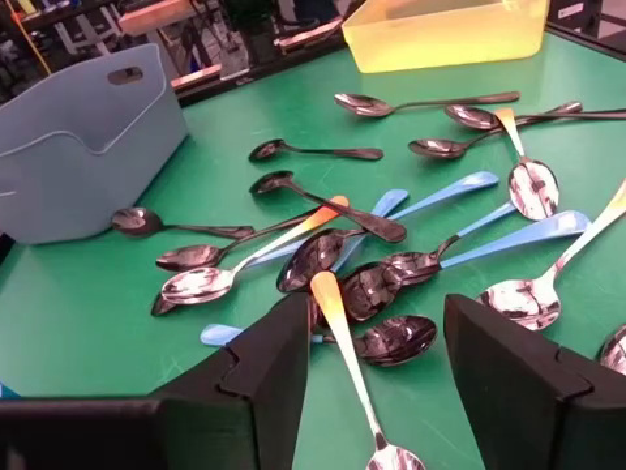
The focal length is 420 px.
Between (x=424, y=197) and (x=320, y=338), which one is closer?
(x=320, y=338)

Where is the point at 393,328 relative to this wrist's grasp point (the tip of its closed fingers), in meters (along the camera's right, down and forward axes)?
(0.031, 0.035, 0.139)

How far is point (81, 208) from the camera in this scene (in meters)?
0.440

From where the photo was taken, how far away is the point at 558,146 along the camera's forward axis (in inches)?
13.72

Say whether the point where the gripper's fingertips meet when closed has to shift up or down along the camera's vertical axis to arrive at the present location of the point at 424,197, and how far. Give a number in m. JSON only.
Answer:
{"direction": "up", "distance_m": 0.052}

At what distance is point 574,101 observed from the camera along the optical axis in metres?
0.383

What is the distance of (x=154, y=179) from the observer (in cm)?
53.3

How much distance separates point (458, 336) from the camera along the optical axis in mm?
94

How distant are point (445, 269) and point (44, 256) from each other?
42.5cm

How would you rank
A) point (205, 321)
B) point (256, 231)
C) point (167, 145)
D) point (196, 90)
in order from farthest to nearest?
point (196, 90) > point (167, 145) > point (256, 231) > point (205, 321)

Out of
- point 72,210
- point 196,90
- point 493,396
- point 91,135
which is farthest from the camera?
point 196,90

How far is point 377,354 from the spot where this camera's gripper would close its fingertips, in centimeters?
14.5

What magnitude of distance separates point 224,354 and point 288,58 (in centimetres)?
69.4

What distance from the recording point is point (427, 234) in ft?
1.049

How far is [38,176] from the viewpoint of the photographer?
0.404 metres

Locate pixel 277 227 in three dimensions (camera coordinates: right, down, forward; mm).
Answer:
(-31, -6, 380)

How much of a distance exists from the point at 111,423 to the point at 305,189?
386mm

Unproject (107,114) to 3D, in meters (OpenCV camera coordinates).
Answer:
(-0.299, -0.176, 0.633)

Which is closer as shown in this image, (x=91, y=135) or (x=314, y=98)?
(x=314, y=98)

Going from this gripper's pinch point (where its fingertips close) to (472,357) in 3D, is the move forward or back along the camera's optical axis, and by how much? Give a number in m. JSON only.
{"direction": "back", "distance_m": 0.022}

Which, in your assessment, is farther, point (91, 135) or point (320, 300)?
point (91, 135)

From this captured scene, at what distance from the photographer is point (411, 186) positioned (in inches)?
14.56

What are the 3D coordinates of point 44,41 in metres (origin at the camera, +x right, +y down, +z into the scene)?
(-2.218, -1.607, 3.625)

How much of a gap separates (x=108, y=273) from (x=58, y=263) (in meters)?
0.084

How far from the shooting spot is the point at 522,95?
0.424 metres

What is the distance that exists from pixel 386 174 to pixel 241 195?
0.500 ft

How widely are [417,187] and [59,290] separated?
0.351 m
